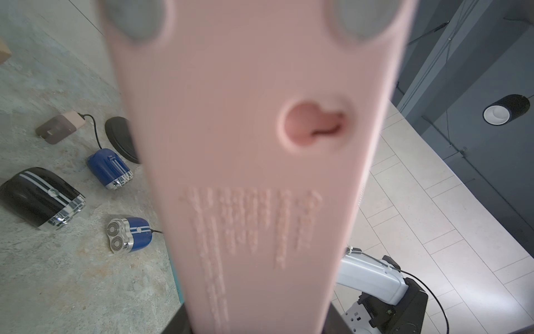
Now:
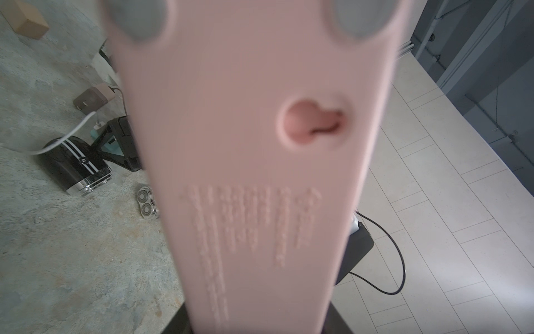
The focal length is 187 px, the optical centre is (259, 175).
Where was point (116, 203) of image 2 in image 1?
[81, 240]
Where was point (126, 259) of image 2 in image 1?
[91, 304]
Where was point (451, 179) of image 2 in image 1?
[417, 194]
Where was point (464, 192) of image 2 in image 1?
[429, 206]
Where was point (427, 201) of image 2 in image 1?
[399, 215]
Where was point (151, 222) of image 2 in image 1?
[122, 257]
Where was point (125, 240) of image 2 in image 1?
[90, 281]
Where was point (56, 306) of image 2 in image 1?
out of view
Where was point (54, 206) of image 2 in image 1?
[3, 251]
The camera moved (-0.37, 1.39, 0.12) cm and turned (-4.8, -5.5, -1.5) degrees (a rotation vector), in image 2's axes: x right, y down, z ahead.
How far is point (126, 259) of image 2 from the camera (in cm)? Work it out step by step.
Match in image 1: (91, 304)
Lens distortion: small, but non-square pixels can throw off triangulation
Depth by eye: about 26.1 cm
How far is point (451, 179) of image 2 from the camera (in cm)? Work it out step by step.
Match in image 1: (417, 194)
Lens distortion: small
With the camera's turn undone = (417, 194) rotated by (4.8, 5.5, 1.5) degrees = (449, 184)
Shift in y = 184 - 179 = 5 px, too small to triangulate
Depth by eye: about 69.8 cm
